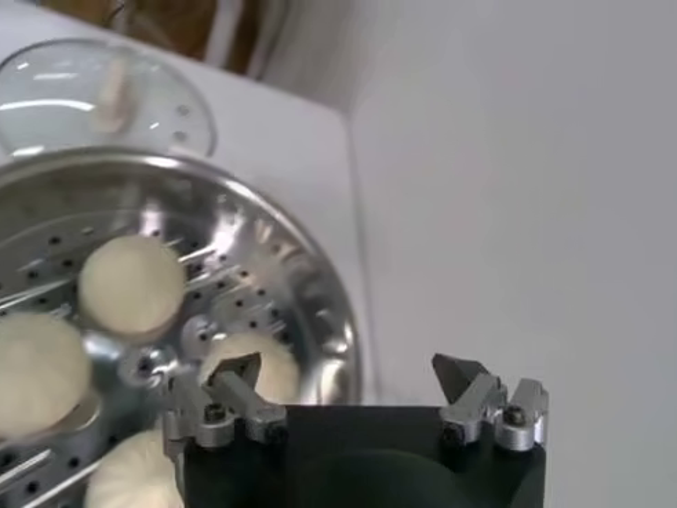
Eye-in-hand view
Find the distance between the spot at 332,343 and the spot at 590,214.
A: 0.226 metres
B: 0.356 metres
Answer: A
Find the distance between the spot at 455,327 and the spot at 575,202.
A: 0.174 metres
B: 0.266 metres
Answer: A
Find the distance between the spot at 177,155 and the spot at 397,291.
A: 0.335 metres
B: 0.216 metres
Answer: A
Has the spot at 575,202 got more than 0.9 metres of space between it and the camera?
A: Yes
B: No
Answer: B
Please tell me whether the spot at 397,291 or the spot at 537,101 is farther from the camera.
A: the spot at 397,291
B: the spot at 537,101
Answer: A
